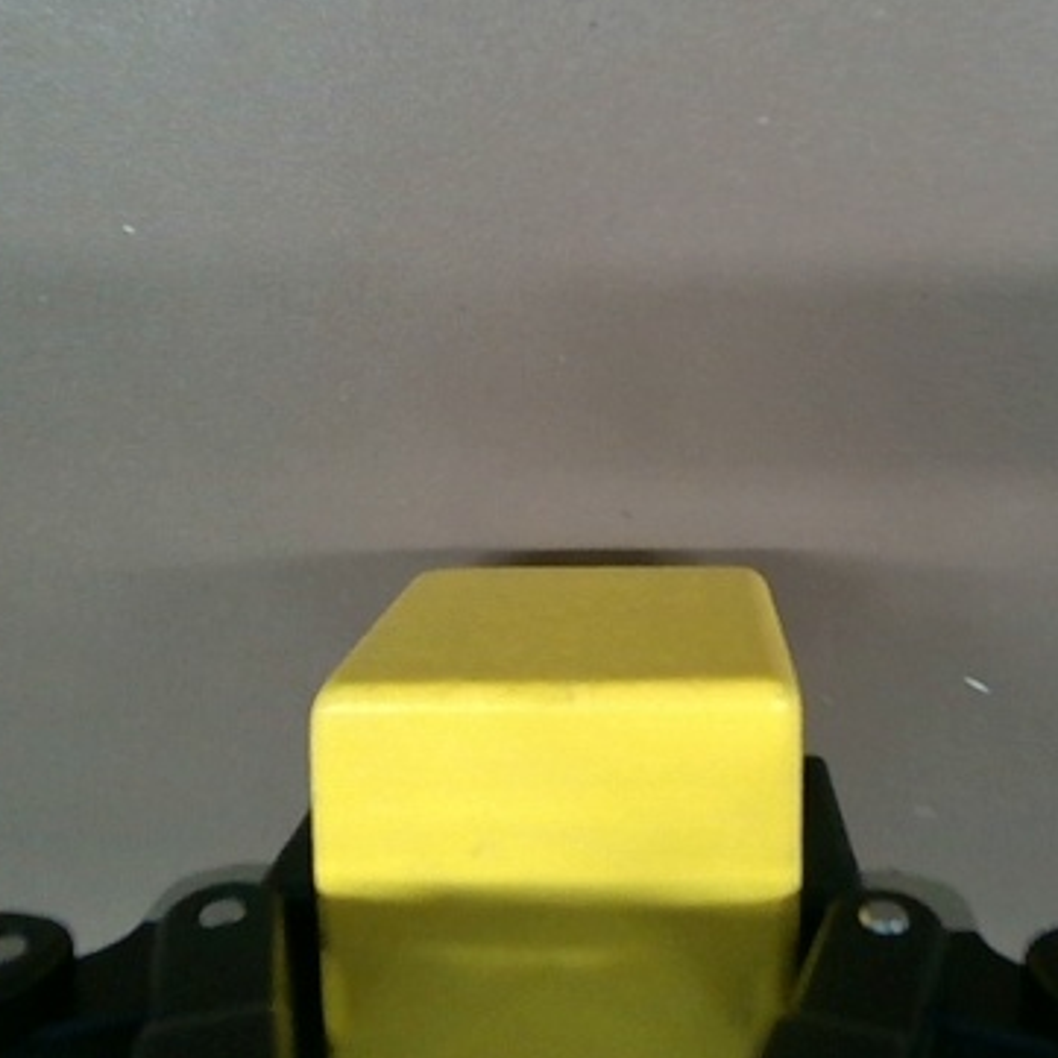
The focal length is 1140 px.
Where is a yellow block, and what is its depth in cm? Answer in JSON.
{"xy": [558, 751], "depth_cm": 12.1}
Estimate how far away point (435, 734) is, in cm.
12.1
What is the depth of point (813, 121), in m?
0.158
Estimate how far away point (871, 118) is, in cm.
15.7
